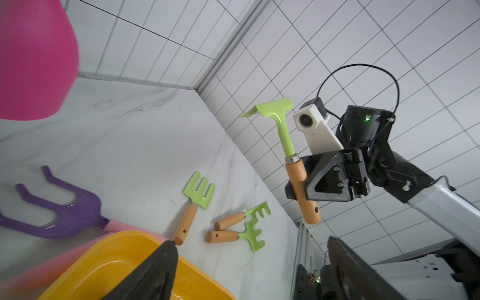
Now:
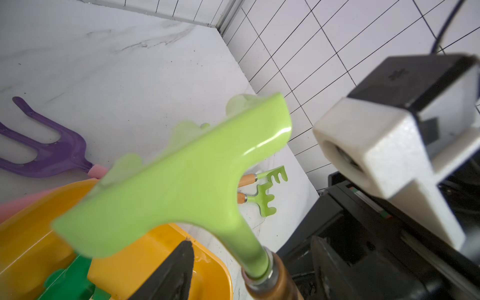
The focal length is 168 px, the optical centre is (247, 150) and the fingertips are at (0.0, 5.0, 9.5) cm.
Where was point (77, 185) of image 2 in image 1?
[110, 238]
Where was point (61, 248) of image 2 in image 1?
out of view
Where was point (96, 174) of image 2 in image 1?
[112, 228]
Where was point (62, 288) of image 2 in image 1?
out of view
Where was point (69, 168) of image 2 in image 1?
[87, 227]
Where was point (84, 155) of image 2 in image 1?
[100, 212]
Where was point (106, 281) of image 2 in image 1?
out of view
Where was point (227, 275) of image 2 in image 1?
[232, 298]
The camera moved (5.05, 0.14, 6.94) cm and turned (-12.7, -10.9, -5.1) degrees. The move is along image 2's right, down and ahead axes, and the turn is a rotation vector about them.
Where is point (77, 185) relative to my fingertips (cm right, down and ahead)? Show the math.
Same point in image 1: (110, 238)
Lens distortion: small
Corrected for the turn = (110, 238) rotated by (12.7, 10.9, 5.1) degrees = (160, 179)
Disparity in x = 160 - 77 = 83 px
Pixels from centre = 160 - 247 = -87 px
Depth = (focal length * move right - pixels from centre * move ahead) / disparity = (168 * 5.05 - (-87) * 6.94) / 83 = (848.4 - (-603.78)) / 83 = 1452.18 / 83 = 17.5 cm
Right of the camera ~ -17.8 cm
Down from the camera ~ 3.4 cm
From the fingertips = (right, down, depth) - fingertips = (-17.8, 3.4, 17.5) - (0.0, 5.0, 9.5) = (-17.8, -1.6, 8.0) cm
Between the fingers? no
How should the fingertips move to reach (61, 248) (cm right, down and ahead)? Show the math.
Same point in image 1: out of view, so can't triangulate
Depth ~ 19.0 cm
Right of the camera ~ -21.0 cm
Down from the camera ~ 10.4 cm
From the fingertips = (right, down, depth) - fingertips = (-21.0, 10.4, 19.0) - (0.0, 5.0, 9.5) = (-21.0, 5.4, 9.5) cm
Between the fingers? no
